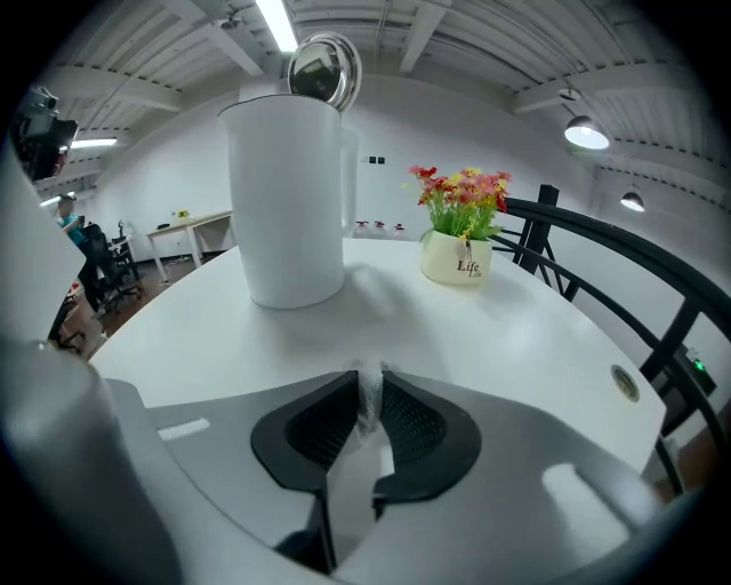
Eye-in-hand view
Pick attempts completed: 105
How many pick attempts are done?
105 attempts
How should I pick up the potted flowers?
Grip the pot gently by its sides and keep it upright, avoiding the flowers.
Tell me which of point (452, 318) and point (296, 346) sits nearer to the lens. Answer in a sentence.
Comparing point (452, 318) with point (296, 346), the nearer to the camera is point (296, 346).
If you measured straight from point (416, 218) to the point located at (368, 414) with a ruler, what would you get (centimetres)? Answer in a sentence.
In the real scene, point (416, 218) and the point located at (368, 414) are separated by 278.6 cm, point to point.
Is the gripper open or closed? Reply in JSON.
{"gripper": "closed"}
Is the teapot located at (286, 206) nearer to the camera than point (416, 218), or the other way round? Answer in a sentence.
Of point (416, 218) and the teapot located at (286, 206), the shallower in depth is the teapot located at (286, 206).
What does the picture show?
A gripper faces a white table holding a white pitcher with its shiny lid raised and a small pot of colorful flowers, in a large white room.
